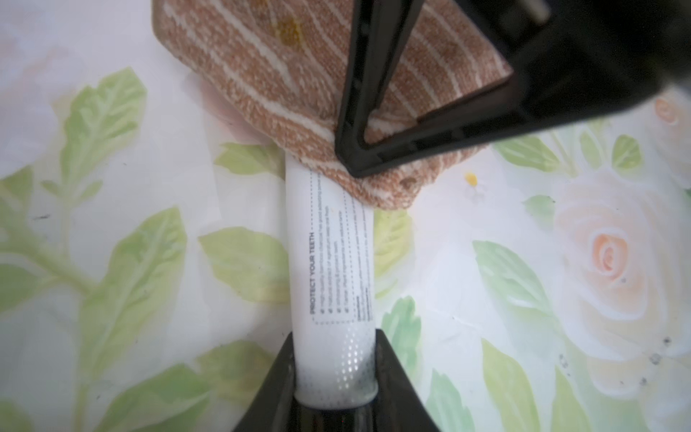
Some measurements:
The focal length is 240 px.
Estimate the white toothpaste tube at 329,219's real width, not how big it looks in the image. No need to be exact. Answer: The white toothpaste tube at 329,219 is roughly 3 centimetres across.
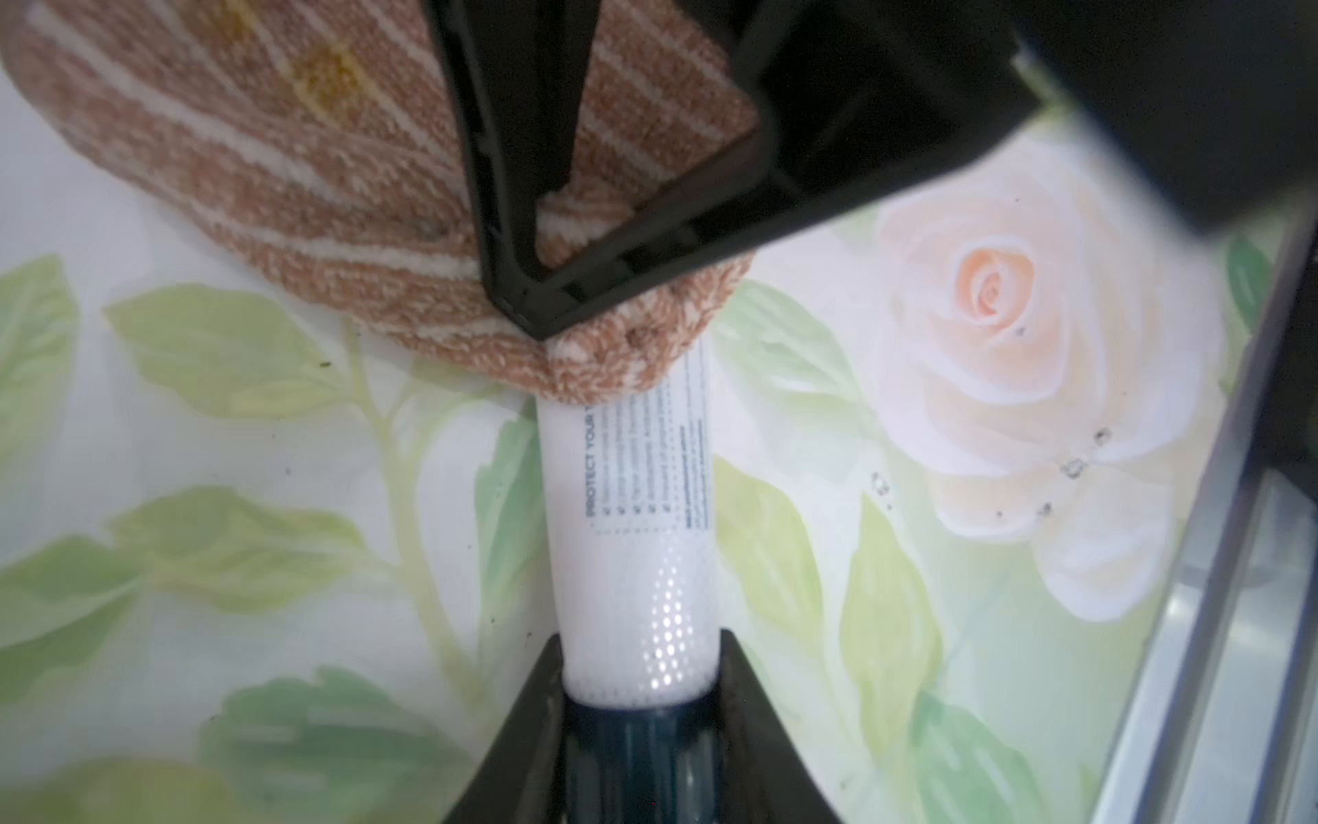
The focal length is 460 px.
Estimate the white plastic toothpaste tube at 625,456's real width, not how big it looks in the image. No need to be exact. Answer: The white plastic toothpaste tube at 625,456 is roughly 3 centimetres across.
